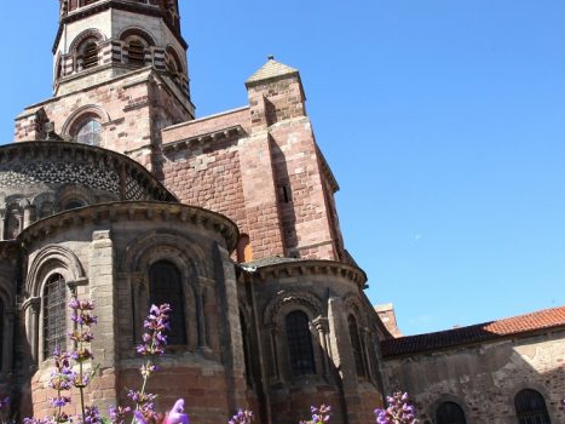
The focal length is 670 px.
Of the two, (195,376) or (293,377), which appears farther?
(293,377)

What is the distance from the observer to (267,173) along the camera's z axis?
24.5 metres

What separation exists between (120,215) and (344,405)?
315 inches

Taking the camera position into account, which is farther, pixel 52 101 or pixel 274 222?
pixel 52 101

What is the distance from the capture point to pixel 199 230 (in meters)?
17.2

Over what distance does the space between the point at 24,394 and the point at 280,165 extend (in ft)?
41.8

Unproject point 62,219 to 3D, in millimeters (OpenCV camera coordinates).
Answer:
(-5555, 203, 16344)

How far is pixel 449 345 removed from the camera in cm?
2302

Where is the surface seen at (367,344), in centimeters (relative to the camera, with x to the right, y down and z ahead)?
(252, 400, 2069)

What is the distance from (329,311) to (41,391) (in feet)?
27.2

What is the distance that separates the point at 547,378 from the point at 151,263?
13.3 m

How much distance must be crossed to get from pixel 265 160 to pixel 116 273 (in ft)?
33.8

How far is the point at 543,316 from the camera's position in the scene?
23156mm

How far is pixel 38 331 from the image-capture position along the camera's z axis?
1616 cm

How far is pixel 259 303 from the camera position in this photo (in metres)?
19.9

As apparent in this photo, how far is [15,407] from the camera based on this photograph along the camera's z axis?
15.8 meters

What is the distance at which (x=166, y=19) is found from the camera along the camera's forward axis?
111 ft

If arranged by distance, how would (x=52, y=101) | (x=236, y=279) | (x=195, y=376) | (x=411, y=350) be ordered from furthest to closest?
(x=52, y=101) > (x=411, y=350) > (x=236, y=279) > (x=195, y=376)

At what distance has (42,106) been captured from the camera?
2979 cm

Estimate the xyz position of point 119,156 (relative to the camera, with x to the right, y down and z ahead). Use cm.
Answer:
(-542, -183, 2161)

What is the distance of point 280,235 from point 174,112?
9.56 metres

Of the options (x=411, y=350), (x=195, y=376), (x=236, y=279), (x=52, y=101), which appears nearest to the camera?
(x=195, y=376)

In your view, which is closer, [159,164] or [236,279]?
[236,279]
